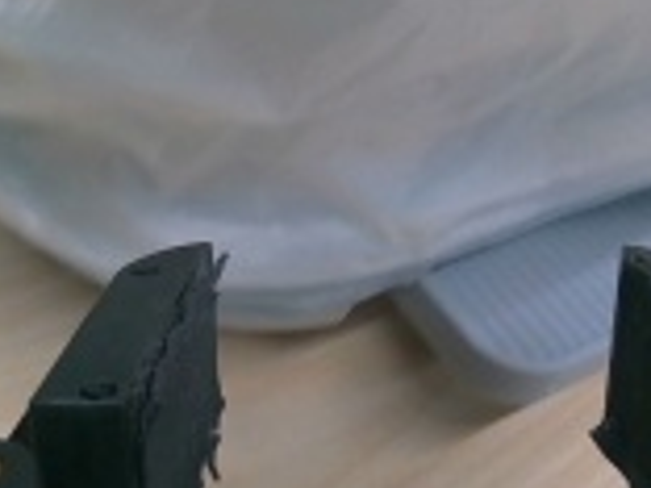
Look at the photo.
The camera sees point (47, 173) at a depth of 5.2 inches.
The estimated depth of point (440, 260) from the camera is 5.9 inches.
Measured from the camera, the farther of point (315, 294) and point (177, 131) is point (315, 294).
